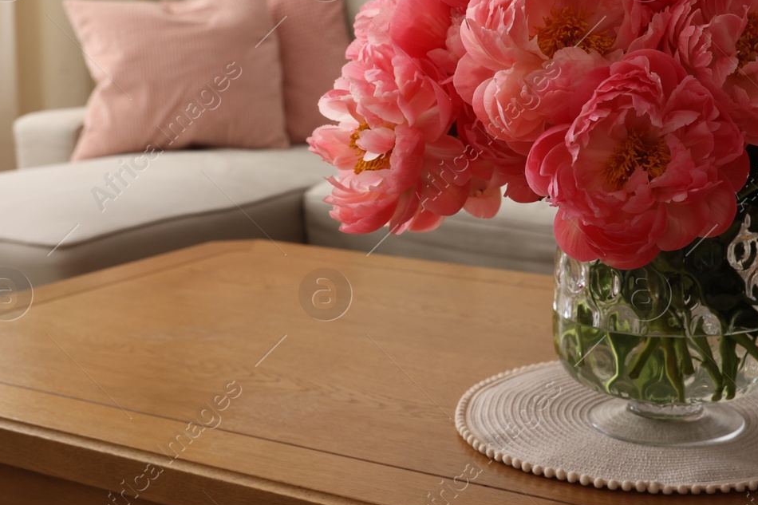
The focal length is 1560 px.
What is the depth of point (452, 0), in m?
1.090
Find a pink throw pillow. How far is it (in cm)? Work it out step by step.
Pixel: (182, 72)
Edges: (92, 77), (278, 67)
Apparent size = √((278 − 92)² + (77 − 67)²) = 186 px
Real size ≈ 32.8 cm
Distance = focal length × real size ÷ apparent size = 1560 × 32.8 ÷ 186 = 275.1 cm
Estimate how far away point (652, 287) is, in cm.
113.7
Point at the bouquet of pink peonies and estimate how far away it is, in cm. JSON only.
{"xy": [673, 67], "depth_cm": 102.9}
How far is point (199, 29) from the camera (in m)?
2.776
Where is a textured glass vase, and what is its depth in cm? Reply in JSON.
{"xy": [678, 334], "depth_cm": 114.2}
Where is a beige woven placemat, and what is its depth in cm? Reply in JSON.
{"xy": [593, 456], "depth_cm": 117.6}
